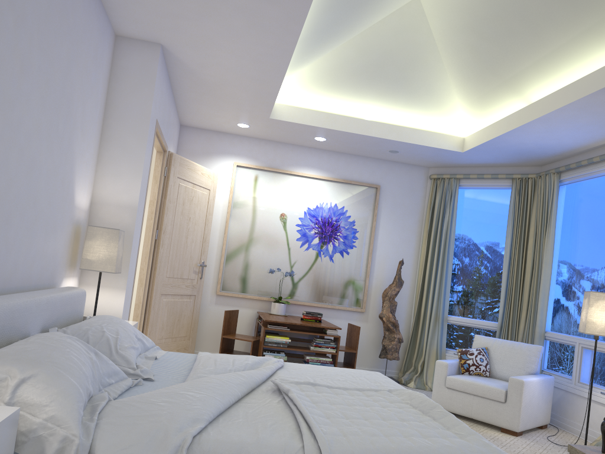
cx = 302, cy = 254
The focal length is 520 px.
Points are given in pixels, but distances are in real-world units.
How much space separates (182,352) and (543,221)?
151 inches

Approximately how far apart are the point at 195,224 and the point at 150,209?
655mm

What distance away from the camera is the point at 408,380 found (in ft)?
19.0

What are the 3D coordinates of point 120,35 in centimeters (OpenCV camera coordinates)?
(-123, -149, 354)

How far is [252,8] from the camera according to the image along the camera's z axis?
2955mm

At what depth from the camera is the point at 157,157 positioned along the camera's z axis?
4713 mm

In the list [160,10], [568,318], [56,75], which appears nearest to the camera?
[56,75]

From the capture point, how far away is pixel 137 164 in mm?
3555

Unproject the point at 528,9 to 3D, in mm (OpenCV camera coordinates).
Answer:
(1555, -1691, 3599)

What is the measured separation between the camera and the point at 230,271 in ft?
18.8

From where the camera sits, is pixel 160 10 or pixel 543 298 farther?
pixel 543 298

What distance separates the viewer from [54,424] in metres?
1.42

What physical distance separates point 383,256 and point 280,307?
1351mm

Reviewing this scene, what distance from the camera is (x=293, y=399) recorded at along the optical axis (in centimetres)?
197

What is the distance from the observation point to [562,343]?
481cm

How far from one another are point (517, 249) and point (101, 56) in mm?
4289

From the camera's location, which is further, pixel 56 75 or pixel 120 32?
pixel 120 32

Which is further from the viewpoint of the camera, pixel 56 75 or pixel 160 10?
pixel 160 10

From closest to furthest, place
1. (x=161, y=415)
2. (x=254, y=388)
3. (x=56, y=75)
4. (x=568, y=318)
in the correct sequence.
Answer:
(x=161, y=415) → (x=254, y=388) → (x=56, y=75) → (x=568, y=318)

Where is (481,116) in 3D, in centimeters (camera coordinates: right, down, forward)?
(172, -133, 503)

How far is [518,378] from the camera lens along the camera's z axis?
420 cm

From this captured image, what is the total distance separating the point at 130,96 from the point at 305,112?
6.37 ft

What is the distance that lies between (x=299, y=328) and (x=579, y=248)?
2723mm
